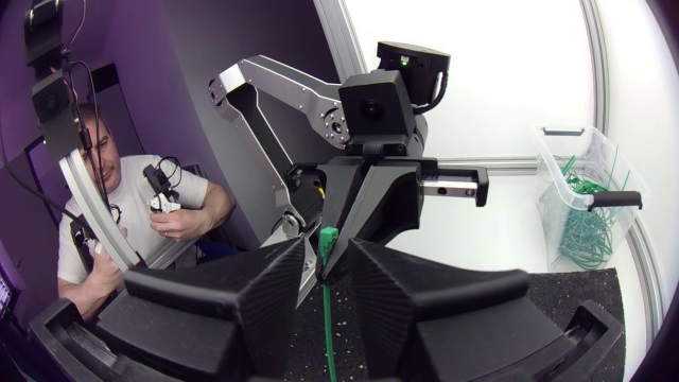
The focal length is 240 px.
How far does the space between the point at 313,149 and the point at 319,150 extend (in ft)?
0.22

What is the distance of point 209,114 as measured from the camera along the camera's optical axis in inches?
48.56

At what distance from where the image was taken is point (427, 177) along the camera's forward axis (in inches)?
6.15

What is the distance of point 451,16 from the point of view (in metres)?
0.45

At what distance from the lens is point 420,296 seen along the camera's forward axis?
0.121 feet

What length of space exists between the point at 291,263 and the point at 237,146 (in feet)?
4.72

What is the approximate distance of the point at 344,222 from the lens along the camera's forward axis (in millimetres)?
138

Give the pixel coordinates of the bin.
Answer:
(586, 202)

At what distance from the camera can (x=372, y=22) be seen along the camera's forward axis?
21.99 inches

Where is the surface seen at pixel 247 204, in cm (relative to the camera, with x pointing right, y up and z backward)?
(-52.5, -16.2, -148.6)

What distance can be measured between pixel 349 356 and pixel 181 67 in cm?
145.4

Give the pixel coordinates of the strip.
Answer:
[326, 308]

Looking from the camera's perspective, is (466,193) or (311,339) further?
(311,339)

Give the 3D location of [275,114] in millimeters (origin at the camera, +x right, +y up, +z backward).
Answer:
(-364, 437, -1555)

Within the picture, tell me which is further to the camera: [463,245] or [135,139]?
[135,139]

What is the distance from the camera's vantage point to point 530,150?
494mm

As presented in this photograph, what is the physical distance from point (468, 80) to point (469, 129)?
14.0cm

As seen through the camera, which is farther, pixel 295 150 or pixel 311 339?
pixel 295 150

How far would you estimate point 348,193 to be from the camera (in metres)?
0.14
